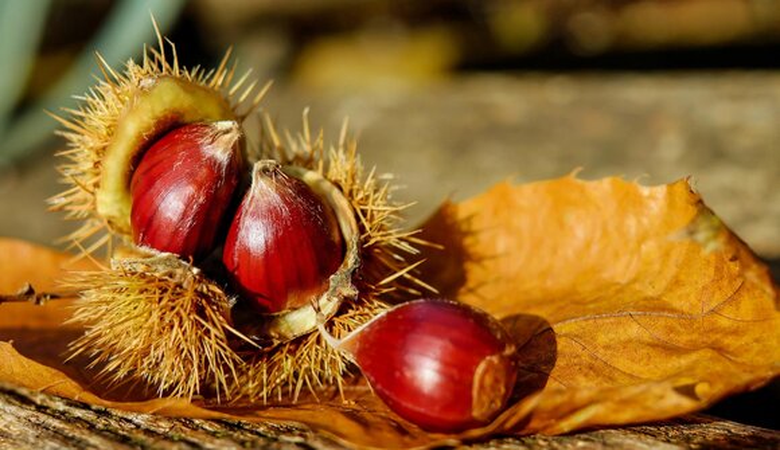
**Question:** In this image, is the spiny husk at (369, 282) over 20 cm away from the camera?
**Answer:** Yes.

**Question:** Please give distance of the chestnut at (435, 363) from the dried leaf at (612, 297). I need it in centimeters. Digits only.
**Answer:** 4.5

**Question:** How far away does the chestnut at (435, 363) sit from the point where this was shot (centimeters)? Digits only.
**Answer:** 20.8

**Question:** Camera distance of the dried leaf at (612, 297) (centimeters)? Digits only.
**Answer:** 23.6

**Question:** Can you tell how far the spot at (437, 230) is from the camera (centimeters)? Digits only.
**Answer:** 26.6

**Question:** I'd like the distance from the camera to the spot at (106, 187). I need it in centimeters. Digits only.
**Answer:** 24.1

